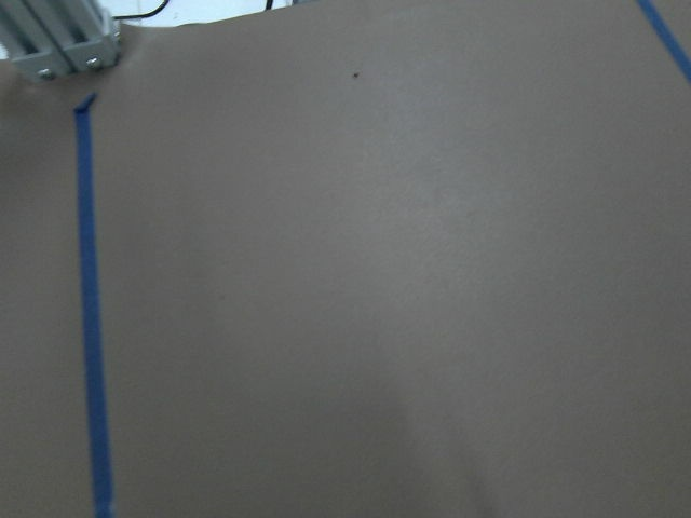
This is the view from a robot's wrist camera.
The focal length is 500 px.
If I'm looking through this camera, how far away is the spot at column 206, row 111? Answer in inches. Its depth is about 13.1 inches.
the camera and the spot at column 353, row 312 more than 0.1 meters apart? yes
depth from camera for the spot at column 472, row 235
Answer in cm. About 28.8 centimeters from the camera.
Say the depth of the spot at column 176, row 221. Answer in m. 0.300 meters or so.
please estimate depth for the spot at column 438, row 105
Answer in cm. That's 32.6 centimeters.
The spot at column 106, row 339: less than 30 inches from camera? yes
